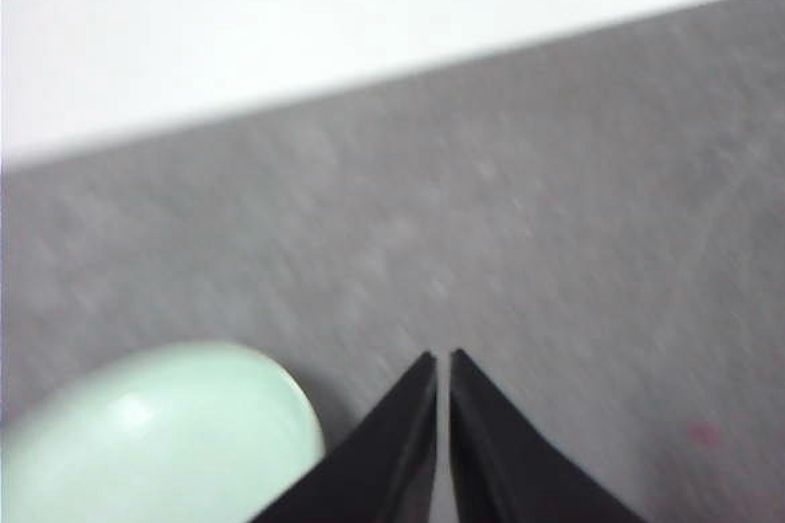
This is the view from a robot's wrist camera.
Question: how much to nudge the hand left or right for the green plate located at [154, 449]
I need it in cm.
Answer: left: 15.0 cm

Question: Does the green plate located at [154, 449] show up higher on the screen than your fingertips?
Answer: no

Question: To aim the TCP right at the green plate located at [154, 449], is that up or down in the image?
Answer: down

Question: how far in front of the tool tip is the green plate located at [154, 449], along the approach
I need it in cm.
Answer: 15.1 cm

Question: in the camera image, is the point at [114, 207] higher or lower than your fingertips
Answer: higher

